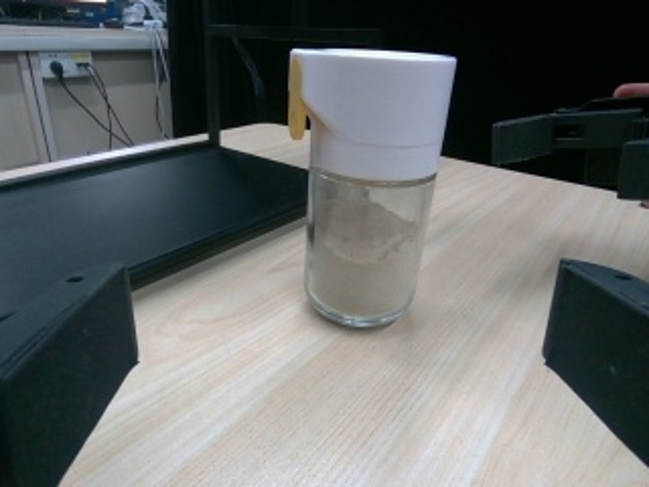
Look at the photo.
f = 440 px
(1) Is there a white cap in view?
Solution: yes
